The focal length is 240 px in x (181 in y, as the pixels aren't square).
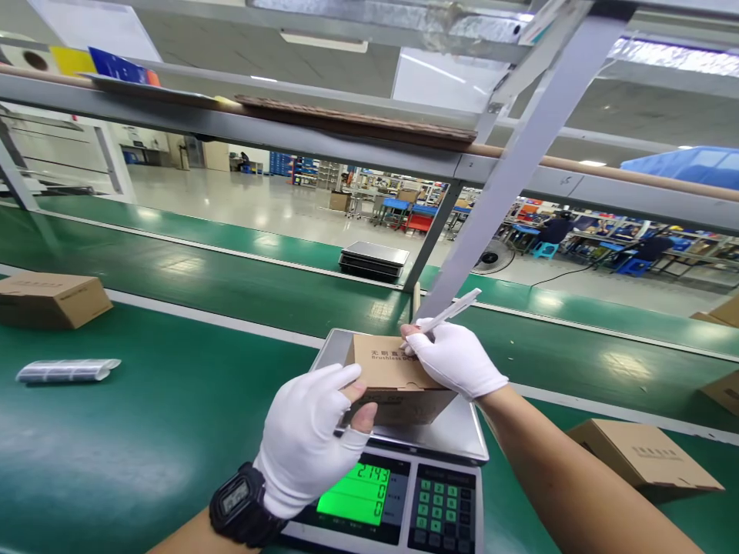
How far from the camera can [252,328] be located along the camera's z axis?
0.61 meters

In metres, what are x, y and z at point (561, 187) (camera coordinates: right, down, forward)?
(0.268, -0.166, 0.332)

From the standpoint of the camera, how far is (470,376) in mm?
236

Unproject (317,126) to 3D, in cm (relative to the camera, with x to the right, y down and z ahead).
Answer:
(-7.4, -28.2, 34.0)

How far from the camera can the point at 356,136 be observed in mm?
339

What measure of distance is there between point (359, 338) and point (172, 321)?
1.778 ft

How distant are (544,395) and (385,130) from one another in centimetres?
78.8

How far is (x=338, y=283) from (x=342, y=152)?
1.979 feet

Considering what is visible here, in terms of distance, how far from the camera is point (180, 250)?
1.01 m

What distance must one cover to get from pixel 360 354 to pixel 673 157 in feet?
1.98

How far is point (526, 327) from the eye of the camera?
87.5 centimetres

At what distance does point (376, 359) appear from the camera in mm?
294

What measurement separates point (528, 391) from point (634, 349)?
621 mm

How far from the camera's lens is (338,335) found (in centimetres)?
46.5

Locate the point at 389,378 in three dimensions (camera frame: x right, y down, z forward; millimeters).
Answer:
(22, 149, 267)

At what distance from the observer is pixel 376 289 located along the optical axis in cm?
92.5

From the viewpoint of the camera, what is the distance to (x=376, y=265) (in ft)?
3.17
